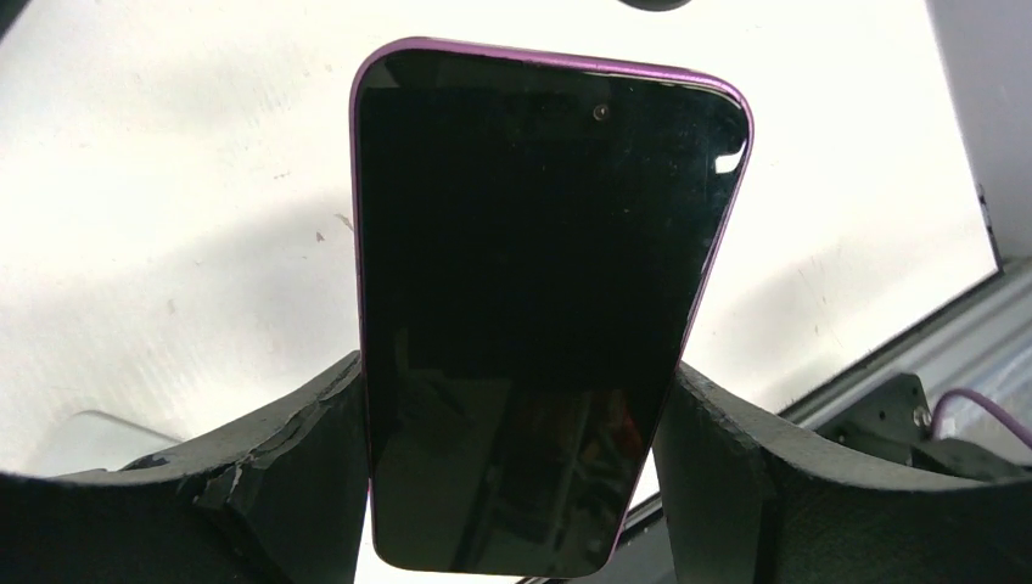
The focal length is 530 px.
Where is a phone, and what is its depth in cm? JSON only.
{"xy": [549, 164], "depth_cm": 9.4}
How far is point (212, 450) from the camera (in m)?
0.08
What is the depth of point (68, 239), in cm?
24.4
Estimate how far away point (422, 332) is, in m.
0.11
